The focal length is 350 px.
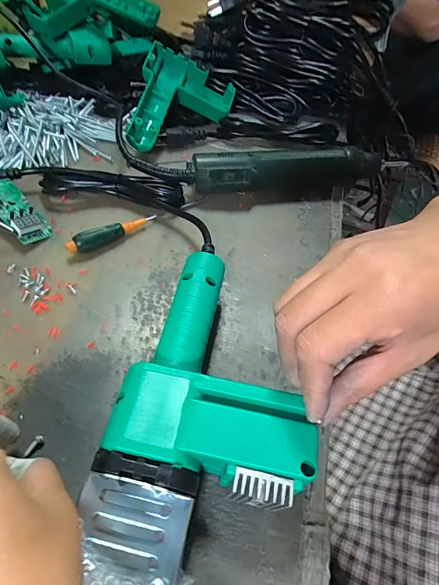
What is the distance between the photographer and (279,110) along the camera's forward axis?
1.650ft

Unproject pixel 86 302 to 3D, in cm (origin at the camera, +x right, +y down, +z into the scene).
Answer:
(-11.2, 0.8, 29.2)

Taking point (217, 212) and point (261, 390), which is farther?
point (217, 212)

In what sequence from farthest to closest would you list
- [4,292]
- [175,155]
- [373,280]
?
[175,155], [4,292], [373,280]

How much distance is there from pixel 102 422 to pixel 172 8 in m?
0.632

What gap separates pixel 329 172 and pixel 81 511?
379 mm

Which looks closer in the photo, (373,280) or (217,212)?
(373,280)

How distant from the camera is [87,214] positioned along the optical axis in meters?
0.359

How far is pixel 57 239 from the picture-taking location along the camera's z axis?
0.335 metres

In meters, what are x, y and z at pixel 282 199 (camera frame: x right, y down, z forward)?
(0.069, -0.103, 0.386)

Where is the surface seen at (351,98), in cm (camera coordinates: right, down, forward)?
(19.3, -28.6, 51.0)

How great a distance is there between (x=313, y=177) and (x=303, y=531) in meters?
0.333

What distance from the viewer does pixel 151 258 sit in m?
0.323

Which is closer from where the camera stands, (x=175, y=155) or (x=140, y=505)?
(x=140, y=505)

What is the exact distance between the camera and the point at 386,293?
5.79 inches

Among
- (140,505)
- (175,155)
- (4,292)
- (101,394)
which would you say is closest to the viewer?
(140,505)

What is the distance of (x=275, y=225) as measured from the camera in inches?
14.24

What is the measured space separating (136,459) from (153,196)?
0.830 ft

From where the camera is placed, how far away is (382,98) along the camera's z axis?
19.56 inches

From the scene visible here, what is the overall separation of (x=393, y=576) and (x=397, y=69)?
0.955 meters

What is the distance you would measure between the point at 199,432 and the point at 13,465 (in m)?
0.100

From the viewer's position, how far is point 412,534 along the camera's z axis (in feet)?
0.826

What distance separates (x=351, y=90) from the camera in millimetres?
501
